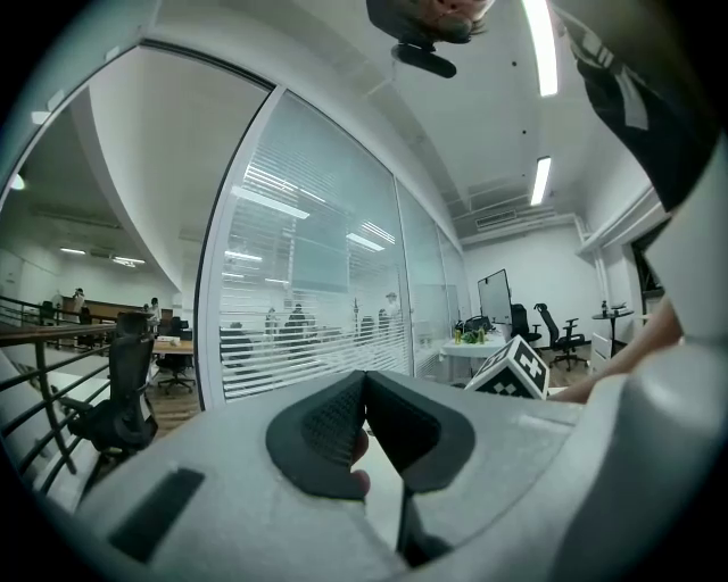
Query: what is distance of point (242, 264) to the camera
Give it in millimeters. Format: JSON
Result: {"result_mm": 475}
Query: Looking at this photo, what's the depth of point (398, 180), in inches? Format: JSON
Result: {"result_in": 56.8}
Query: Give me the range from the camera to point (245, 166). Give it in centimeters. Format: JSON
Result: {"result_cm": 46.4}
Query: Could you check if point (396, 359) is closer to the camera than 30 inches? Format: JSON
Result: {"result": false}
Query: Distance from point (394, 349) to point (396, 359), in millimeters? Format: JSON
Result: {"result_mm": 73}
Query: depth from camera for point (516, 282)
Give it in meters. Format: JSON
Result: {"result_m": 3.133}
